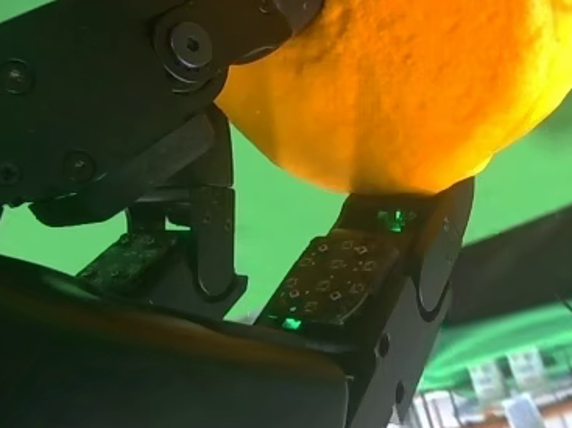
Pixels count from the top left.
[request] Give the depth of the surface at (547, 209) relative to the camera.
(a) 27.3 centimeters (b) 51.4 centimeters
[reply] (b)
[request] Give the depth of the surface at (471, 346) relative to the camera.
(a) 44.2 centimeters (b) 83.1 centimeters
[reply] (b)
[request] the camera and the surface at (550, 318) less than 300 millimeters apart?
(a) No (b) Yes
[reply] (a)
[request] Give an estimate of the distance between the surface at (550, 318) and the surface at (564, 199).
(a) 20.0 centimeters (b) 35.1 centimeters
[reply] (b)
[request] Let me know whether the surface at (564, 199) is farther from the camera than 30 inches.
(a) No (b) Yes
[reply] (a)
